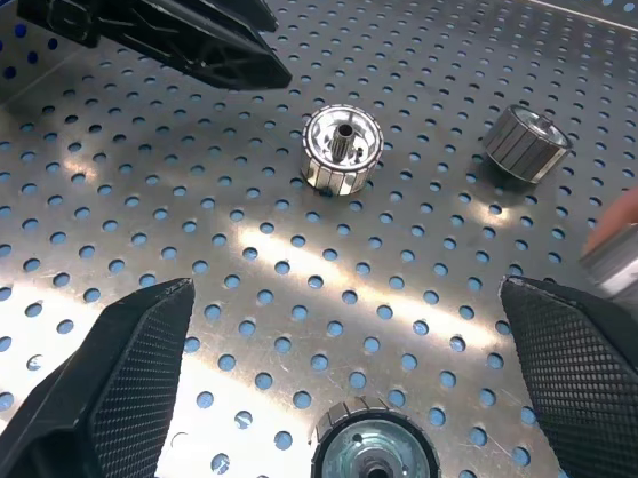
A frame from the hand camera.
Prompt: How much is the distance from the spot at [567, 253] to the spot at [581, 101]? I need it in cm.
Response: around 13 cm

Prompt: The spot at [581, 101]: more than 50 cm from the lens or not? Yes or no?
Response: no

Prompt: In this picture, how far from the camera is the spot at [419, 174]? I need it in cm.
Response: around 24 cm

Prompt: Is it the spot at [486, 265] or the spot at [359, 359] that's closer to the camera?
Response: the spot at [359, 359]

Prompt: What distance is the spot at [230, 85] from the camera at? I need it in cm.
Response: around 21 cm

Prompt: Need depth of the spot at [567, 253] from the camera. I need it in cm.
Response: around 22 cm

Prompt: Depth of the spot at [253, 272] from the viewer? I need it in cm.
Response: around 19 cm

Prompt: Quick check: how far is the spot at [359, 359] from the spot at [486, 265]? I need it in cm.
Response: around 8 cm

